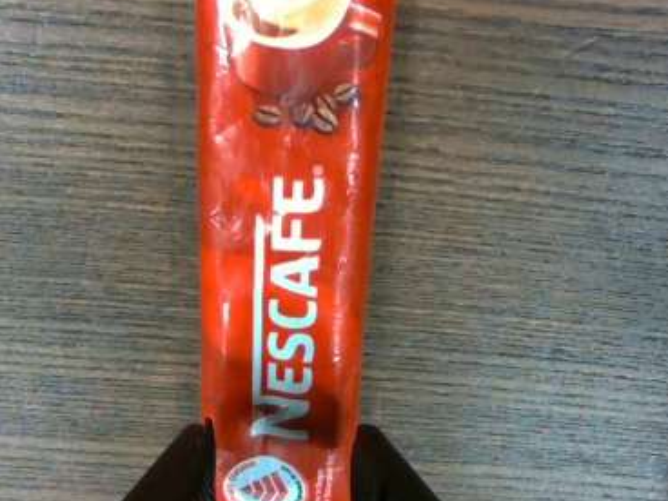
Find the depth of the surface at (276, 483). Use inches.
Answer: about 3.7 inches
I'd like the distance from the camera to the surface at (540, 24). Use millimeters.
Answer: about 95 millimeters
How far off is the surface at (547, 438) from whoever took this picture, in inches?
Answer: about 4.8 inches
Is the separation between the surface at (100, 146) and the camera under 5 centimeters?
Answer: no
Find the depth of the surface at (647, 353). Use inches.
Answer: about 4.6 inches
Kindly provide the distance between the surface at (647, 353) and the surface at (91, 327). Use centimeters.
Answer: about 10.4 centimeters
